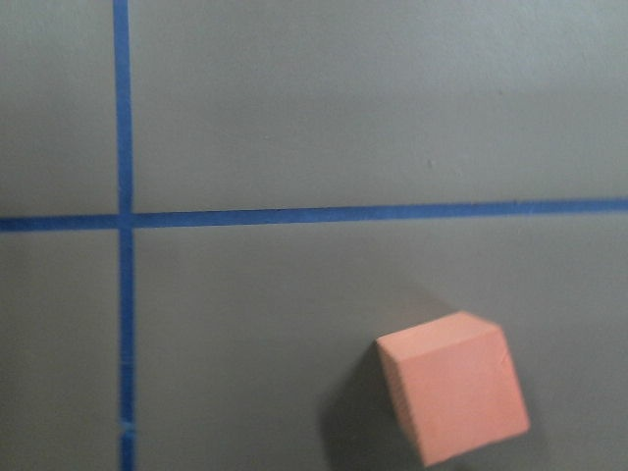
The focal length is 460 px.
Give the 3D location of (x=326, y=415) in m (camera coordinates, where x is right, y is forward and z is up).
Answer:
(0.007, 0.278, -0.108)

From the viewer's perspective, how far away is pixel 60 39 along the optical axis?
27.7cm

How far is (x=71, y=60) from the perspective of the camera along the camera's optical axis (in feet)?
0.908

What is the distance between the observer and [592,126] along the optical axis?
0.985 ft

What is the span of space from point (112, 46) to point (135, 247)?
0.124m

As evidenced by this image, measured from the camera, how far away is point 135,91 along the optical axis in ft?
0.915

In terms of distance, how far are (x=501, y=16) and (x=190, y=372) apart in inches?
11.90

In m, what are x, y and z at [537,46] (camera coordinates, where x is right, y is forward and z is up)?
(0.147, 0.300, 0.127)

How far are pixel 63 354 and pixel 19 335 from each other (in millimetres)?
28

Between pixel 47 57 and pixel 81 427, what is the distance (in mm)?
223

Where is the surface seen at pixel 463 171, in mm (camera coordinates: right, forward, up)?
(95, 292, 43)

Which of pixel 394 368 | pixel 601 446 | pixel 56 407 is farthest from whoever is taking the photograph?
pixel 601 446

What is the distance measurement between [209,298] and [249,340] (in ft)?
0.115

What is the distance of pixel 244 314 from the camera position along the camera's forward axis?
0.914 feet

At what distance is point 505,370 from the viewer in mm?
231

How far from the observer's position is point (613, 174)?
29.9cm

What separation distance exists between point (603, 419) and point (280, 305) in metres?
0.220

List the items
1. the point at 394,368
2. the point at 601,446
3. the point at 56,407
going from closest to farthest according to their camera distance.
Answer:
the point at 394,368, the point at 56,407, the point at 601,446

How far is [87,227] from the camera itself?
27.4cm

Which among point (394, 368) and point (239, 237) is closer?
point (394, 368)

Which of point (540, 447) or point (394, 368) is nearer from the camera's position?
point (394, 368)

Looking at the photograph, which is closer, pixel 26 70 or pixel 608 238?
pixel 26 70

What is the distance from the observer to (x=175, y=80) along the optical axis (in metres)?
0.281
